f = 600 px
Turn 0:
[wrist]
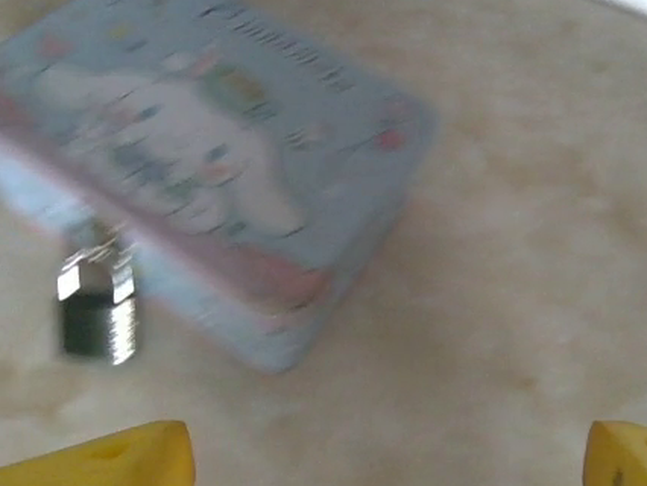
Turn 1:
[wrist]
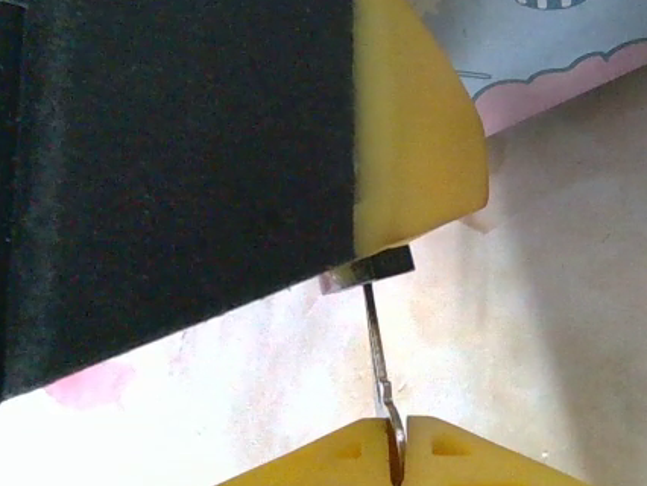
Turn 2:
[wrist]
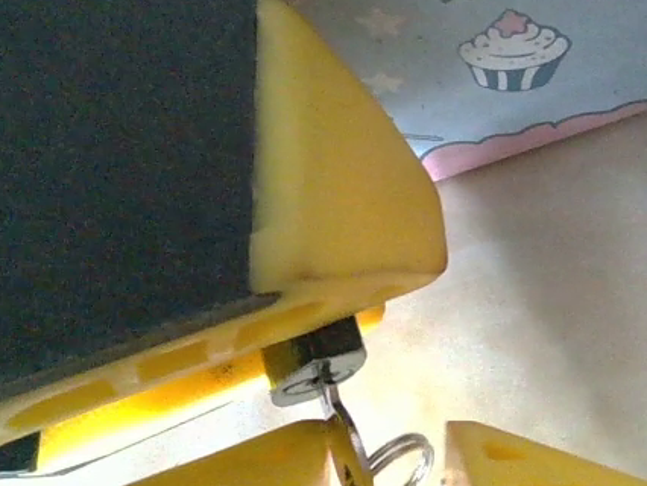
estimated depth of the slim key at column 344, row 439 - 8.9 centimetres
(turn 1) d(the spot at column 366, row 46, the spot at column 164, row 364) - 22.9 centimetres
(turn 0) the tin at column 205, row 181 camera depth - 23.7 centimetres
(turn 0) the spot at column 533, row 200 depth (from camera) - 34.5 centimetres
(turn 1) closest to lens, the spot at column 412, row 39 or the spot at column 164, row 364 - the spot at column 412, row 39
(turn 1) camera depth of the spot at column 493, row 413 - 11.3 centimetres
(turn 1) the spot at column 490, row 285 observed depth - 12.6 centimetres
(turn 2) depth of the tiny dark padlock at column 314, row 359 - 8.0 centimetres
